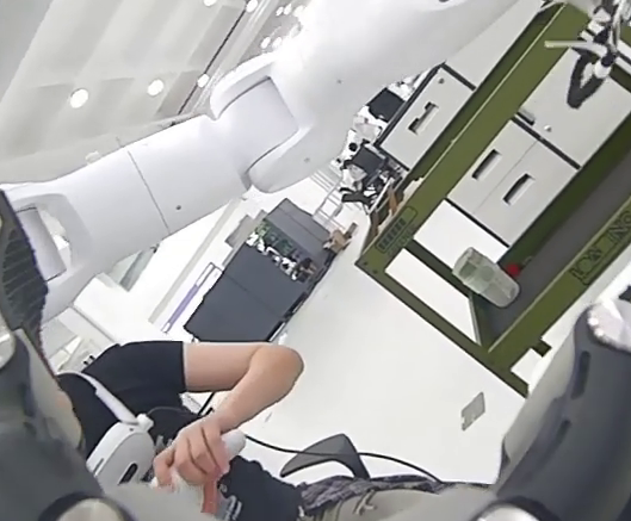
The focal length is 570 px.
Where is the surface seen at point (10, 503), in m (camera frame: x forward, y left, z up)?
(0.068, 0.034, -0.027)

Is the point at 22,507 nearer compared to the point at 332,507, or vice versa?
the point at 22,507

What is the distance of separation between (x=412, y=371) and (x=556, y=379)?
315.5cm

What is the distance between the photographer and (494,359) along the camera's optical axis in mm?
1192

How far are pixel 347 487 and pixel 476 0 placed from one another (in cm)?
85.4

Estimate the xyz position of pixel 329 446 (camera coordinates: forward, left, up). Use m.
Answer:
(1.121, -0.013, -0.337)

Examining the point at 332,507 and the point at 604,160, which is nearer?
the point at 332,507

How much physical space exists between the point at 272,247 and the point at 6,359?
5.760 metres

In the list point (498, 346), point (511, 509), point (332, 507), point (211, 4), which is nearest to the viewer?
point (511, 509)

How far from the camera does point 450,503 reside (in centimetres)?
6.9

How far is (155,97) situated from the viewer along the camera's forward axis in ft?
21.534

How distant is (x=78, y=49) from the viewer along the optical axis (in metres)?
5.216

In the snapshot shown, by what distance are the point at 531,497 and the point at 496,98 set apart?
993 mm

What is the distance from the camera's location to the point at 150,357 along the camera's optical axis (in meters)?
0.974

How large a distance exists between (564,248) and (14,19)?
4816mm

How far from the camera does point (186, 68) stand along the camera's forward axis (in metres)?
6.671

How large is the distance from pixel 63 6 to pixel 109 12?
574 millimetres

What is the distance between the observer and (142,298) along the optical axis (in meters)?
6.160

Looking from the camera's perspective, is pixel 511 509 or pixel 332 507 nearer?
pixel 511 509

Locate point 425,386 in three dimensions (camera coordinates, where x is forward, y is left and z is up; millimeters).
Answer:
(2861, -486, -594)

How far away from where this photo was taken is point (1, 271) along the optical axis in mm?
99

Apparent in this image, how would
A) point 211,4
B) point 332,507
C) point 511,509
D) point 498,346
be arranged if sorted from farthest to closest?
1. point 211,4
2. point 498,346
3. point 332,507
4. point 511,509

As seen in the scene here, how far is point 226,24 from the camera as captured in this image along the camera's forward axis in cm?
667.7
